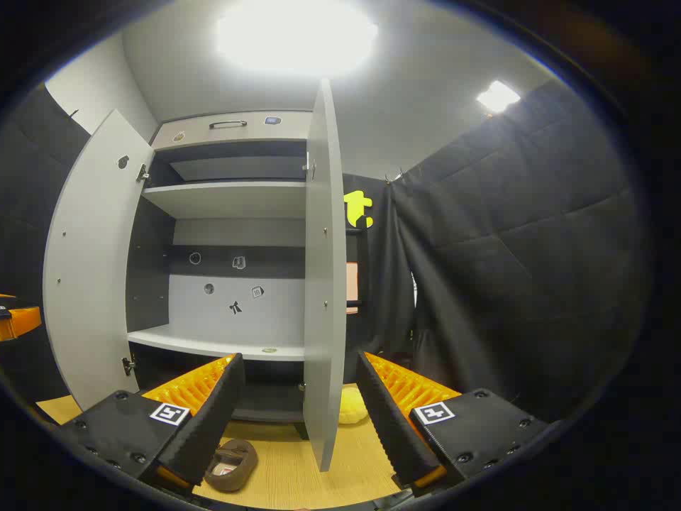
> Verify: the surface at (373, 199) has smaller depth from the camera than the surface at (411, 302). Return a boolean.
False
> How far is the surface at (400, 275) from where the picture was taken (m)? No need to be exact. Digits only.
1.3
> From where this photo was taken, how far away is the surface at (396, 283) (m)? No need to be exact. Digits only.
1.3
